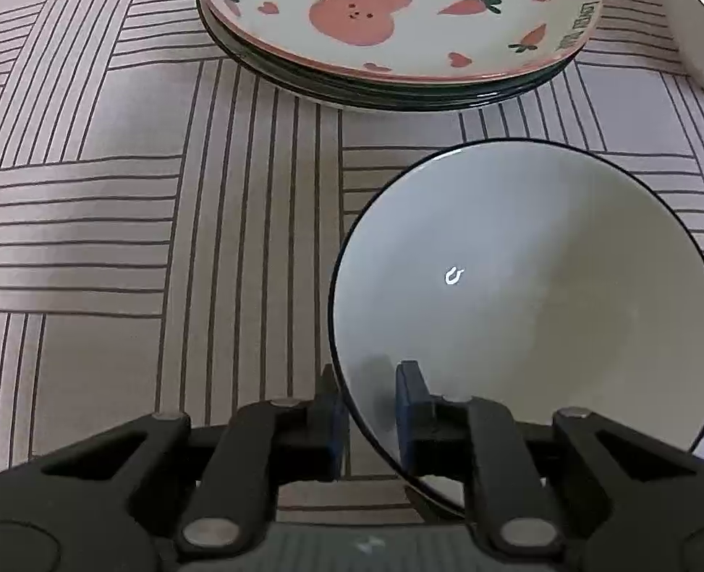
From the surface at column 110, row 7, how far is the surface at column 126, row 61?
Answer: 5.8 centimetres
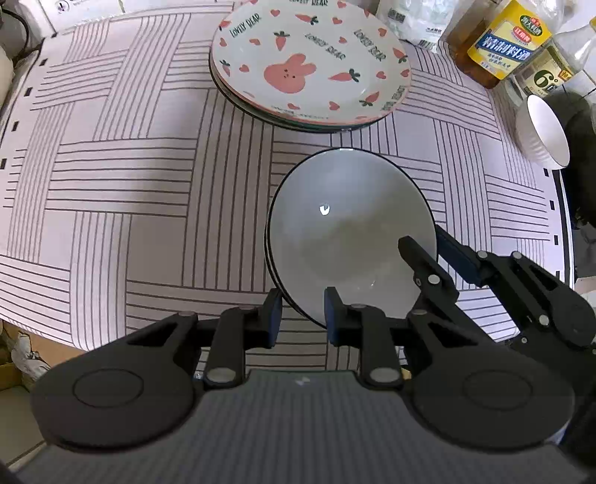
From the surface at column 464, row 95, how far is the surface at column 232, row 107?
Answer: 31.0 centimetres
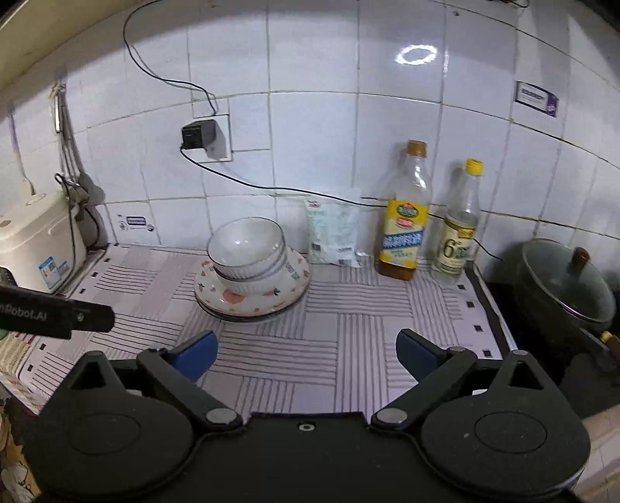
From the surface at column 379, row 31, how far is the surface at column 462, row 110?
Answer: 20.1 centimetres
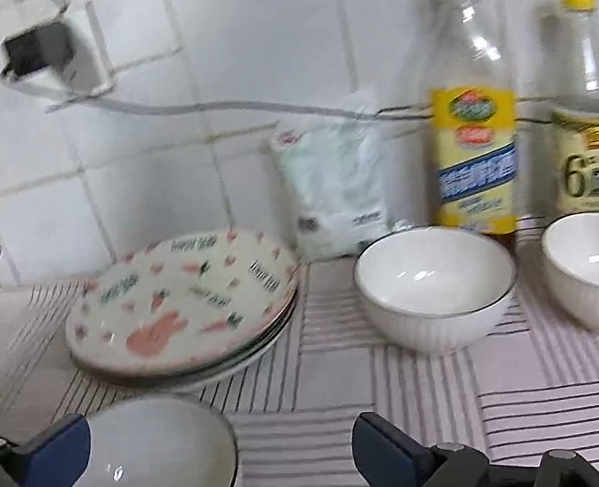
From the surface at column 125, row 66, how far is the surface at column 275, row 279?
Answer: 25.8 centimetres
